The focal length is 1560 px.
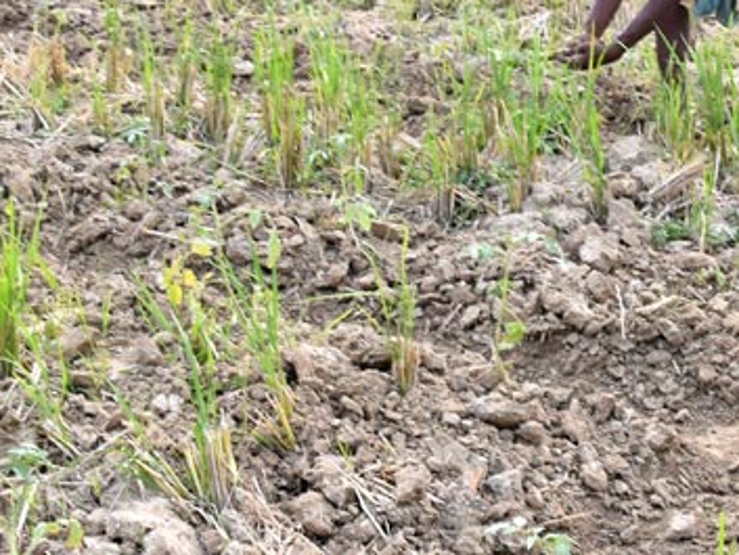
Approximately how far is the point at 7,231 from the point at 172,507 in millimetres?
868

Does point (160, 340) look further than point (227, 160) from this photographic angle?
No

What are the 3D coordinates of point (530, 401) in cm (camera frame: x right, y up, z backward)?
(34, -26, -336)

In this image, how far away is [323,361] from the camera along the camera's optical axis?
335 cm

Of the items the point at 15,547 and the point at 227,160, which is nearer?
the point at 15,547

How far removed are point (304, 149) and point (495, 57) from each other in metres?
0.70

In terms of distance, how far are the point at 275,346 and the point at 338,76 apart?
148 cm

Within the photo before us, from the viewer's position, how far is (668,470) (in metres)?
3.24

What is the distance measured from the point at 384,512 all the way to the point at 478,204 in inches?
52.1

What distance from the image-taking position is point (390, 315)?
3.67 meters

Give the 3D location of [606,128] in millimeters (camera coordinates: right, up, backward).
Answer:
(717, 450, -4714)

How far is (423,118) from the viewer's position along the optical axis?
15.7 feet

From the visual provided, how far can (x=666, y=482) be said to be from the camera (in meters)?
3.19

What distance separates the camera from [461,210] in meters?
4.15

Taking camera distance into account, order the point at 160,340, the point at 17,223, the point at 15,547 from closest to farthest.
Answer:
the point at 15,547
the point at 160,340
the point at 17,223

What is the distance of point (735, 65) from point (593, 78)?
23.5 inches

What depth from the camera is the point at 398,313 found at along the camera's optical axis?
360cm

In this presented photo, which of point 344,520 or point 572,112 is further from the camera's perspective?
point 572,112

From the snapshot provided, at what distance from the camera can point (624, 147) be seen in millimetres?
4456

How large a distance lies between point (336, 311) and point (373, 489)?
778 millimetres

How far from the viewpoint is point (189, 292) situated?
3597 mm

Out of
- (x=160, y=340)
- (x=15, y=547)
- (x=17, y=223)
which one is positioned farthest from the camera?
(x=17, y=223)

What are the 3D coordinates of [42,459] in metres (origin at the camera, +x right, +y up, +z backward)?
(-0.58, -0.33, -3.03)
